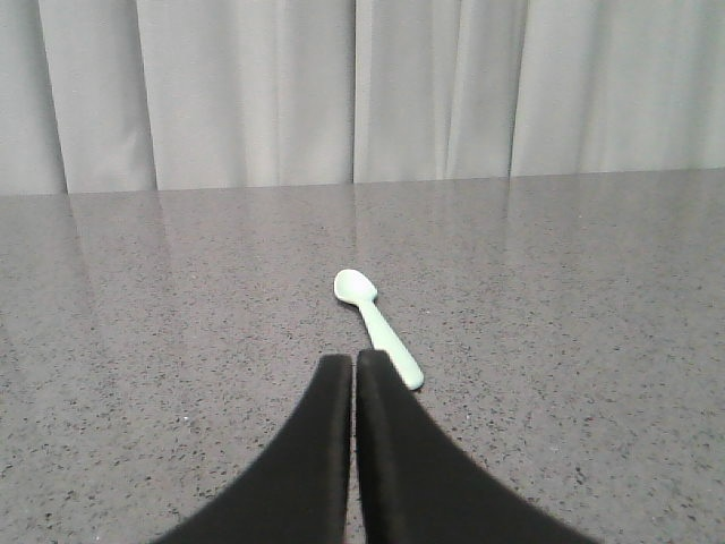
**Question:** What's the distance to the surface at (467, 122) from the camera position? (in millimeters) Number only.
**Answer:** 790

**Question:** Estimate the distance that separates the surface at (316, 252) and the spoon @ (380, 329). (in millimeters) Number only.
**Answer:** 184

**Question:** Can you tell how far the surface at (444, 51) is from the camera? (in millimeters) Number only.
**Answer:** 768

**Question:** camera to the spoon @ (380, 329) distance pls
(in millimeters) Number only.
**Answer:** 384

**Question:** Is the surface at (185, 167) nearer than 400 millimeters to the camera or not? Yes or no?
**Answer:** No.

**Question:** Please identify which of the surface at (568, 270) and the surface at (698, 465) is nearest the camera.
**Answer:** surface at (698, 465)

